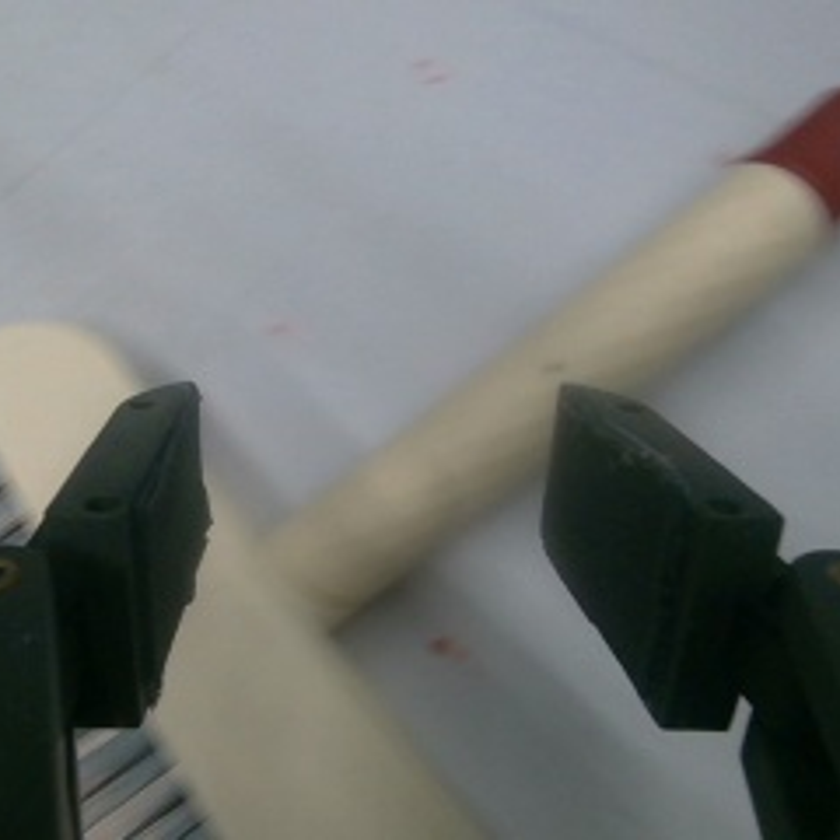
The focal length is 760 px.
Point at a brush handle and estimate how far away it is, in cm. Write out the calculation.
Pixel: (715, 260)
Edge pixels: (566, 307), (634, 391)
Span in the image = √((634 − 566)² + (391 − 307)²) = 108 px
Physical span ≈ 2.2 cm
Depth = focal length × physical span ÷ span in the image = 760 × 2.2 ÷ 108 = 15.5 cm
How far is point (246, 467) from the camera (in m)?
0.160
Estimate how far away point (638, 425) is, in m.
0.087
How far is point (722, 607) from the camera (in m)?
0.072
